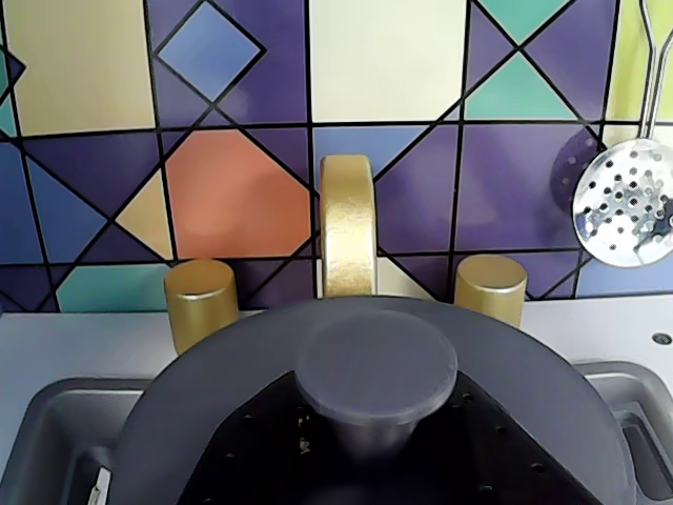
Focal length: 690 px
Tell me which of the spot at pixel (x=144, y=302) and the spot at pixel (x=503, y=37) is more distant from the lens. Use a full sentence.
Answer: Of the spot at pixel (x=144, y=302) and the spot at pixel (x=503, y=37), the one with the larger depth is the spot at pixel (x=144, y=302).
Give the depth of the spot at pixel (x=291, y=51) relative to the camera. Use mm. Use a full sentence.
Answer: The distance between the lens and the spot at pixel (x=291, y=51) is 281 millimetres.
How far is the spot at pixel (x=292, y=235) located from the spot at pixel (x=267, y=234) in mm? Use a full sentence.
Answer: The spot at pixel (x=292, y=235) and the spot at pixel (x=267, y=234) are 12 millimetres apart.
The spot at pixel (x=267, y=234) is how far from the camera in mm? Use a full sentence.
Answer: The camera is separated from the spot at pixel (x=267, y=234) by 323 millimetres.
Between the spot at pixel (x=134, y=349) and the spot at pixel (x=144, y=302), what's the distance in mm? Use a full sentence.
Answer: The distance from the spot at pixel (x=134, y=349) to the spot at pixel (x=144, y=302) is 33 millimetres.
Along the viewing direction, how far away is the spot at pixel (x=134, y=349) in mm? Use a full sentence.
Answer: The depth at the spot at pixel (x=134, y=349) is 318 millimetres.
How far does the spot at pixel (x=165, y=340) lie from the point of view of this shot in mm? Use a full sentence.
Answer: The depth of the spot at pixel (x=165, y=340) is 326 millimetres.
